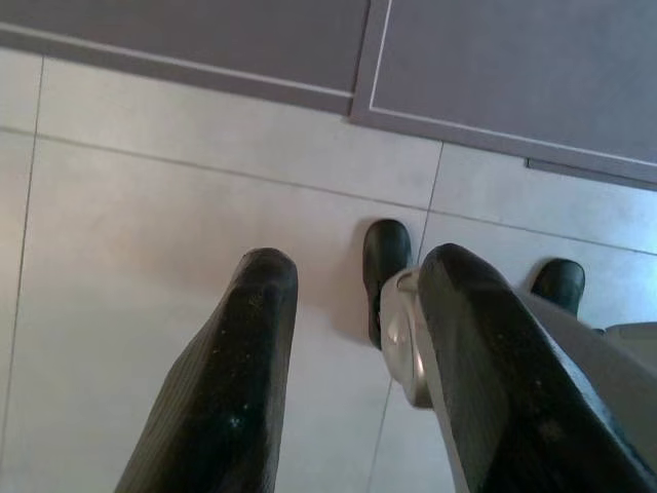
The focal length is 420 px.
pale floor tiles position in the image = column 153, row 206
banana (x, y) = Not in frame
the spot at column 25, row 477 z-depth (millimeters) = 654
